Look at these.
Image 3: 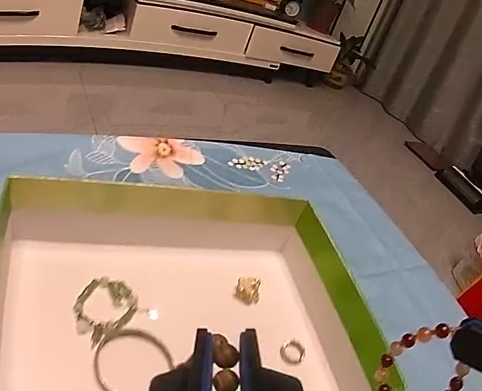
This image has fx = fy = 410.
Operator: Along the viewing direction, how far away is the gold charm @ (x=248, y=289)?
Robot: approx. 36 centimetres
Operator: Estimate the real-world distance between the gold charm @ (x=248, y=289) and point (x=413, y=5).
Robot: approx. 269 centimetres
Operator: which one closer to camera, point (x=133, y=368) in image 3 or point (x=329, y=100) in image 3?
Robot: point (x=133, y=368) in image 3
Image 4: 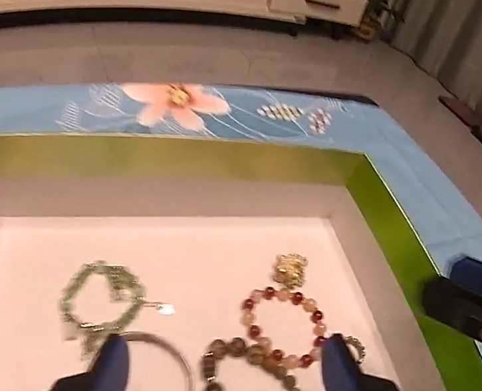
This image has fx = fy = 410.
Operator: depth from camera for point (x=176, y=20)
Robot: approx. 175 centimetres
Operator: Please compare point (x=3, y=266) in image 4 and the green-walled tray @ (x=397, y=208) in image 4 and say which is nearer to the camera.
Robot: point (x=3, y=266) in image 4
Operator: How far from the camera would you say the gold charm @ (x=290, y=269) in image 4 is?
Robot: approx. 28 centimetres
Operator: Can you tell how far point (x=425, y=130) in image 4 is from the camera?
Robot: approx. 167 centimetres
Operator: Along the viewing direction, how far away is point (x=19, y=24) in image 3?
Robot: approx. 140 centimetres
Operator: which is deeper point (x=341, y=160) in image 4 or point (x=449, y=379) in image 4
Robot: point (x=341, y=160) in image 4
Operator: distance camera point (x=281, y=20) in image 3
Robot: approx. 198 centimetres
